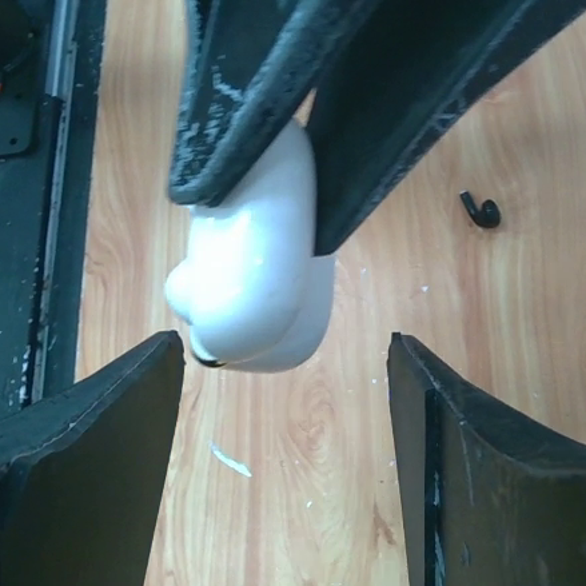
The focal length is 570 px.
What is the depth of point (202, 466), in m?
0.357
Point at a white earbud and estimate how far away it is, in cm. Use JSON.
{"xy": [250, 286], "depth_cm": 9.6}
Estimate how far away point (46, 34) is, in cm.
46.4
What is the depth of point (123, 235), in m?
0.410
